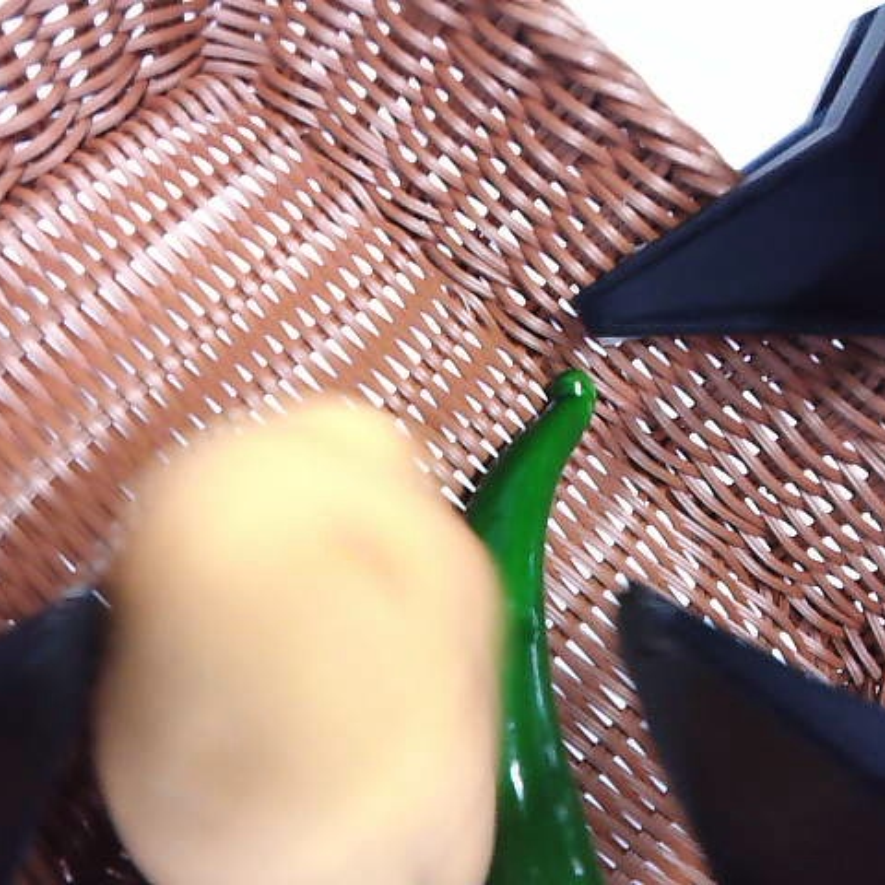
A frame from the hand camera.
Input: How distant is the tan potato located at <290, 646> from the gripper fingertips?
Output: 0.027 m
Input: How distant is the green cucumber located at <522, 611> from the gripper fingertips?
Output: 0.035 m
